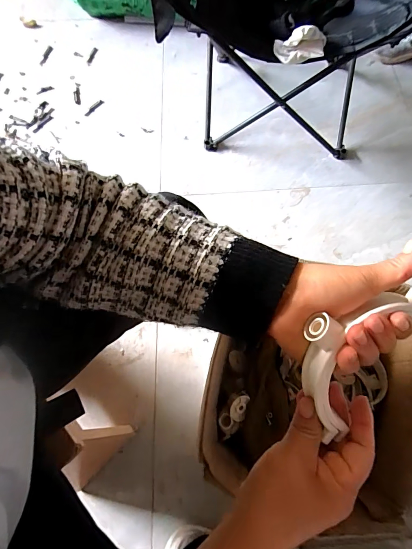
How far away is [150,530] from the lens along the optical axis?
683 mm

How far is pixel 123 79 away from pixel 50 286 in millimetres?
995

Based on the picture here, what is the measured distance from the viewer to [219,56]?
3.383 ft

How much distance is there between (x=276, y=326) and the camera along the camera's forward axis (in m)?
0.24

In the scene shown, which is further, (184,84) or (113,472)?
(184,84)

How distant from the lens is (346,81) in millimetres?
971

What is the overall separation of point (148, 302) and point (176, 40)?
1149mm

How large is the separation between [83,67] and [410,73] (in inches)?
45.42

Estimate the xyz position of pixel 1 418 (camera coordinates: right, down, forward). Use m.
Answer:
(-0.136, 0.095, 0.239)

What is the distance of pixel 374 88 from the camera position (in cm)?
100.0

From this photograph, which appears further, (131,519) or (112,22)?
(112,22)

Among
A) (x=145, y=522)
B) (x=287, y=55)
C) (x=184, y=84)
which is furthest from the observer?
(x=184, y=84)

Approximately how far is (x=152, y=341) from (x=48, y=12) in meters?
1.23

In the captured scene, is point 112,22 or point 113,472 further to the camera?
point 112,22

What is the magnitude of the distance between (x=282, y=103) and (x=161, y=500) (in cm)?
94.0

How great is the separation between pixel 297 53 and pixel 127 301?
62.4cm

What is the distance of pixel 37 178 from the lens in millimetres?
234

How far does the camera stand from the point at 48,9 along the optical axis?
1.11 meters

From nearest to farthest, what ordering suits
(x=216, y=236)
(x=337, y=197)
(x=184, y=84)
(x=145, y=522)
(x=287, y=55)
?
(x=216, y=236)
(x=287, y=55)
(x=145, y=522)
(x=337, y=197)
(x=184, y=84)

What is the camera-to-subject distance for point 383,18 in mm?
582

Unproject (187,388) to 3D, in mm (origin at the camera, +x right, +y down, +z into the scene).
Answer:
(-38, 254, 758)

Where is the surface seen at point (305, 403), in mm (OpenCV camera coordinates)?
(82, 103, 261)

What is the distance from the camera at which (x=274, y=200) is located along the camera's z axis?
892 millimetres
